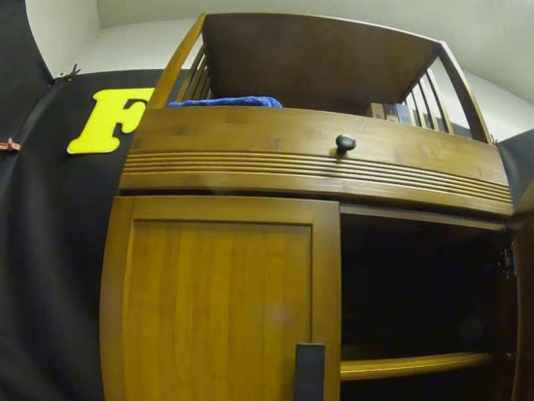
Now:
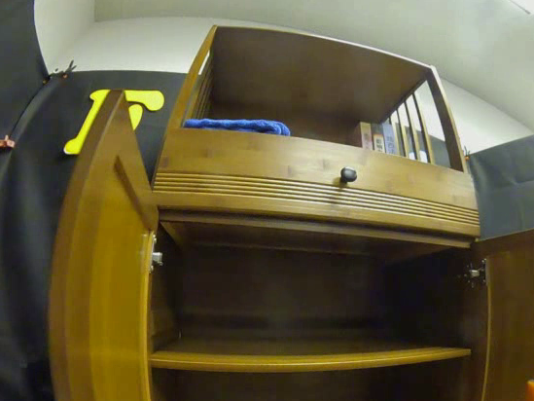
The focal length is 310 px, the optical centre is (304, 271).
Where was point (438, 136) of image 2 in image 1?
[460, 123]
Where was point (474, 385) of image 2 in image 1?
[506, 398]
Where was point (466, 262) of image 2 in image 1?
[499, 249]
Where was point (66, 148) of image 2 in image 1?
[70, 148]
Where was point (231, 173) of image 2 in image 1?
[209, 149]
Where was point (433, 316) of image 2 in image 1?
[462, 316]
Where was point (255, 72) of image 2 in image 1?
[253, 58]
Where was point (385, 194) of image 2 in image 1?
[394, 165]
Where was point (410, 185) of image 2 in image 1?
[425, 156]
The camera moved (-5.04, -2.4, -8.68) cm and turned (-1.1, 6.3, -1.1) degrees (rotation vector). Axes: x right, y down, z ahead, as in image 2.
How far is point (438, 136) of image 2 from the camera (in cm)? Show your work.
In image 1: (460, 123)
Lens distortion: too large to triangulate
Depth by eye ≈ 134.5 cm
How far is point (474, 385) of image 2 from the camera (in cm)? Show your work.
In image 1: (506, 398)
Lens distortion: too large to triangulate
Depth by eye ≈ 48.4 cm
